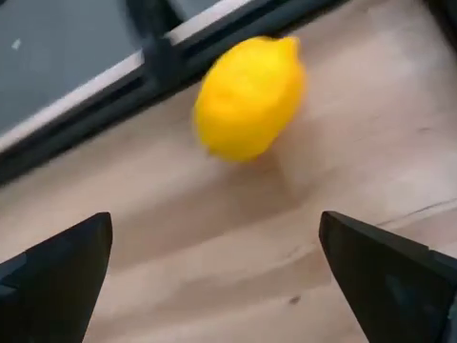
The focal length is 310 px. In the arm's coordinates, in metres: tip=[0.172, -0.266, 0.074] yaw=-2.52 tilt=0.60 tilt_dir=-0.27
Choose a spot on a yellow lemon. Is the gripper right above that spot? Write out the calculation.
Yellow lemon: pixel (248, 95)
Going straight down, the gripper lands at: (263, 216)
Error right in the picture: about 0.003 m
Error up in the picture: about 0.058 m
Picture right, in the arm's axes = (cos(yaw), sin(yaw)) = (cos(-2.52), sin(-2.52)) = (-0.813, -0.582)
Picture up, in the arm's axes = (-sin(yaw), cos(yaw)) = (0.582, -0.813)
Move = error right * picture right + error up * picture up = 0.003 * (-0.813, -0.582) + 0.058 * (0.582, -0.813) = (0.031, -0.049) m
Target = tip + move = (0.172, -0.266) + (0.031, -0.049) = (0.203, -0.315) m
Distance to move = sqrt(0.031^2 + (-0.049)^2) = 0.058 m
Lined up (within 0.02 m)? 0.058 >= 0.02, so no
